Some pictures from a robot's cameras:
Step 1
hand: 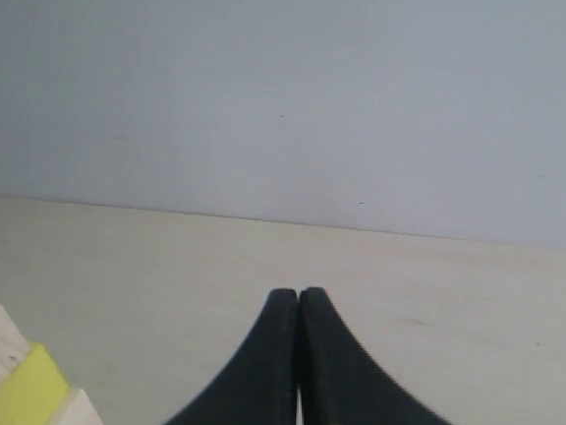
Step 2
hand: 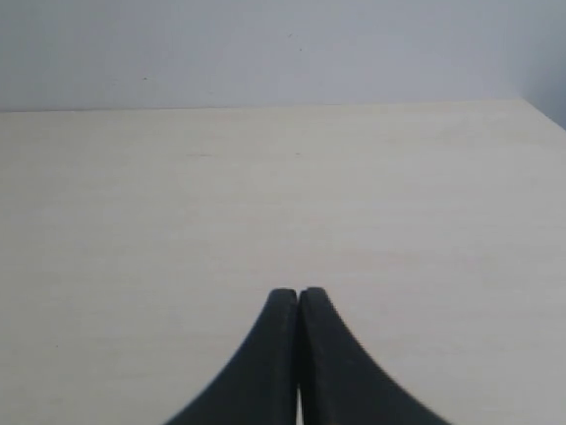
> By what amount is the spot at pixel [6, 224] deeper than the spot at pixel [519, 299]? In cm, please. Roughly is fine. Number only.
8
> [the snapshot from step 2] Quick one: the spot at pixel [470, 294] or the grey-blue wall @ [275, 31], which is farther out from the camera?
grey-blue wall @ [275, 31]
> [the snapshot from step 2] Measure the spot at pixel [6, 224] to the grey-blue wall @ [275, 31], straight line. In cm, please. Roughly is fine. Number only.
38
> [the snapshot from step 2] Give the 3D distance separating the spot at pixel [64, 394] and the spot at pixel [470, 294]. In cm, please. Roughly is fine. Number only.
29
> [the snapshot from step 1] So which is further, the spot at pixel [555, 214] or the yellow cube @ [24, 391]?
spot at pixel [555, 214]
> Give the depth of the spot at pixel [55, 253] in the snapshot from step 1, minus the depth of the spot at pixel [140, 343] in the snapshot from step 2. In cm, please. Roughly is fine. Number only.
34
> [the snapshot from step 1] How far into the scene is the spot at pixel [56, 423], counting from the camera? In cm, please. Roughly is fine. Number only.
38
